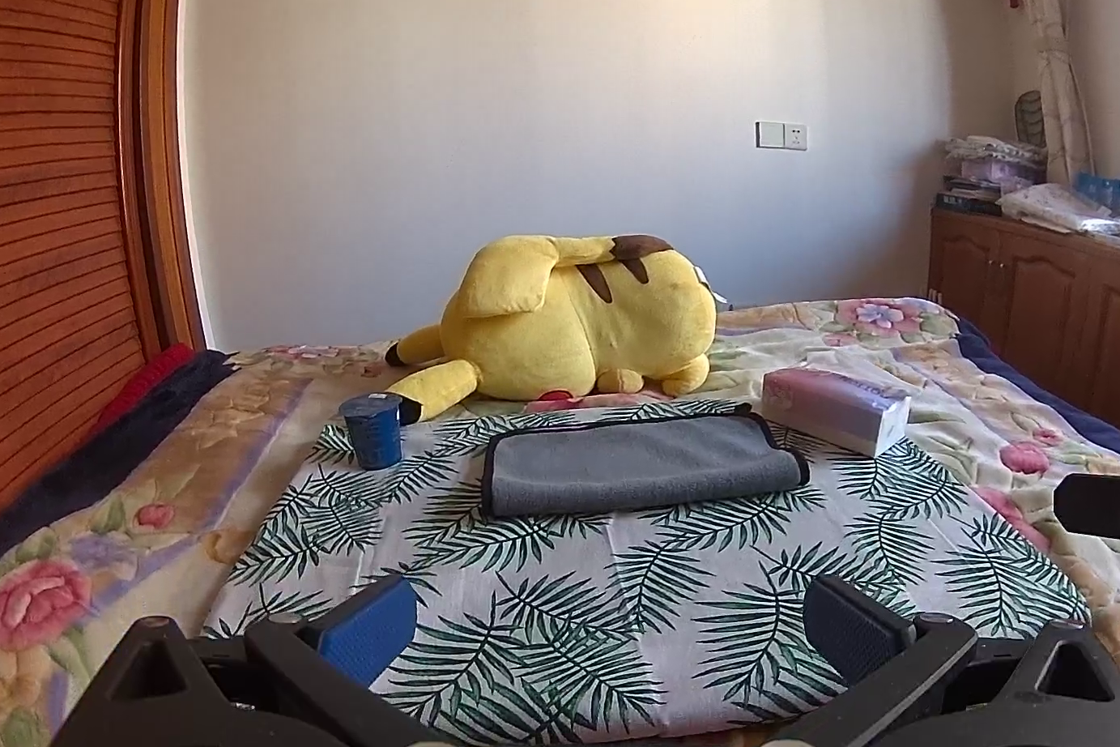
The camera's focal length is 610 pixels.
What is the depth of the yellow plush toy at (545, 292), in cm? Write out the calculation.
True size ≈ 21.5 cm
Edges: (540, 236), (556, 390)
Size in the image = √((556 - 540)² + (390 - 236)²) = 155 px
Distance from the camera = focal length × true size / size in the image = 610 × 21.5 / 155 = 84.6 cm
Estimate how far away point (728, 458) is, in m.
0.575
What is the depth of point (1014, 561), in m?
0.418
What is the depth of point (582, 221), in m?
1.730
